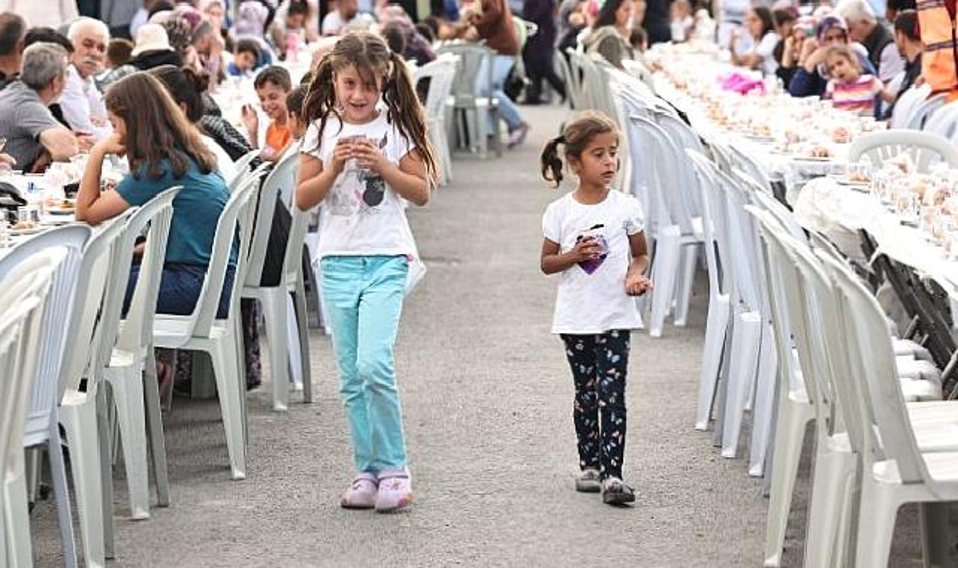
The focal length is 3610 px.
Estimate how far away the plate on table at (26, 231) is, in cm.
1102.0
